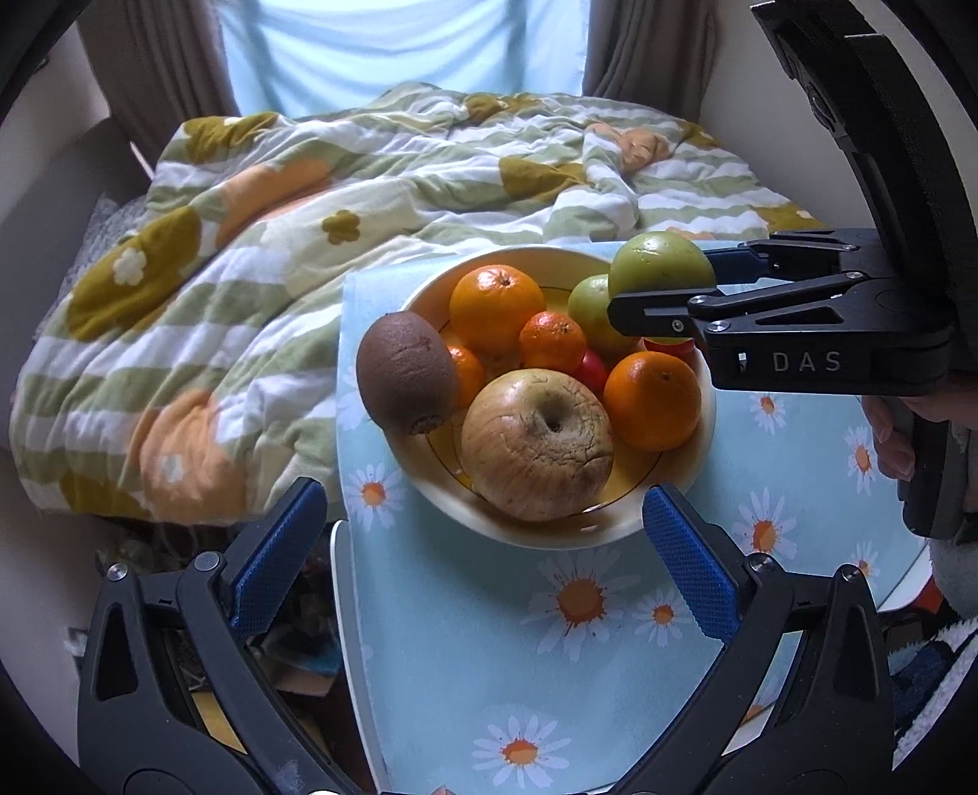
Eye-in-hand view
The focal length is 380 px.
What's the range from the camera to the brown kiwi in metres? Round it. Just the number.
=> 0.17
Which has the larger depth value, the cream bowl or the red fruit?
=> red fruit
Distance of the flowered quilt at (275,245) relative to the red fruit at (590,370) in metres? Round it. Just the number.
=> 0.55
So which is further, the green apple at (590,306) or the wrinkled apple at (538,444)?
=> green apple
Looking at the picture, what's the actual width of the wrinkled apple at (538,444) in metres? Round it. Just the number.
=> 0.07
